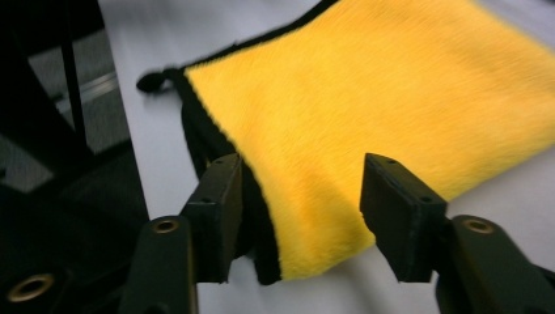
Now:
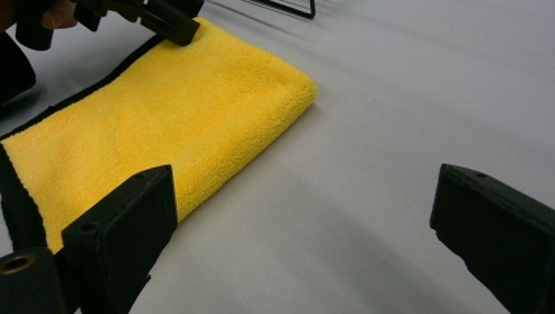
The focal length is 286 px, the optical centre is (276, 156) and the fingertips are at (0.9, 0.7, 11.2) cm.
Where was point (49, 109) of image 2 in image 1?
[233, 46]
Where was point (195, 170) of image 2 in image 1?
[434, 179]
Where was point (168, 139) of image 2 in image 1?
[385, 124]
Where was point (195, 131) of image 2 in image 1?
[423, 125]
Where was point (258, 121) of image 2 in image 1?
[518, 136]
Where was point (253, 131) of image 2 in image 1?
[511, 148]
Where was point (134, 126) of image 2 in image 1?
[338, 95]
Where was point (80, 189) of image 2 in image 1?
[279, 154]
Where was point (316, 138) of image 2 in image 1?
out of view
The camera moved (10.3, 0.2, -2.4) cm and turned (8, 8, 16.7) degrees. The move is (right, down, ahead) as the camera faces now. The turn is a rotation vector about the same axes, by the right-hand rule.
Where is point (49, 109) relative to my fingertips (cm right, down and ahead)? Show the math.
In image 1: (233, 46)
Lens distortion: small
Corrected for the turn = (233, 46) rotated by (-8, -8, -16.7) degrees = (170, 109)
Shift in x = 170 - 49 = 121 px
Pixels from centre = 170 - 276 = -106 px
Depth = (focal length * move right - pixels from centre * move ahead) / shift = (286 * 10.3 - (-106) * (-2.4)) / 121 = (2945.8 - 254.4) / 121 = 2691.4 / 121 = 22.2 cm
Right of the camera ≈ -17.9 cm
Down from the camera ≈ -3.8 cm
Offset = (right, down, depth) - fingertips = (-17.9, -3.8, 22.2) - (0.9, 0.7, 11.2) = (-18.8, -4.5, 11.0) cm
Between the fingers? no
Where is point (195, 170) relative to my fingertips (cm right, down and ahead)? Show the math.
In image 1: (434, 179)
Lens distortion: small
Corrected for the turn = (434, 179) rotated by (-8, -8, -16.7) degrees = (393, 178)
Shift in x = 393 - 195 = 198 px
Pixels from centre = 393 - 276 = 117 px
Depth = (focal length * move right - pixels from centre * move ahead) / shift = (286 * 10.3 - 117 * (-2.4)) / 198 = (2945.8 - (-280.8)) / 198 = 3226.6 / 198 = 16.3 cm
Right of the camera = (x - centre x) * depth / focal length = (195 - 276) * 16.3 / 286 = -4.6 cm
Down from the camera = (y - centre y) * depth / focal length = (170 - 156) * 16.3 / 286 = 0.8 cm
Offset = (right, down, depth) - fingertips = (-4.6, 0.8, 16.3) - (0.9, 0.7, 11.2) = (-5.5, 0.1, 5.1) cm
Between the fingers? no
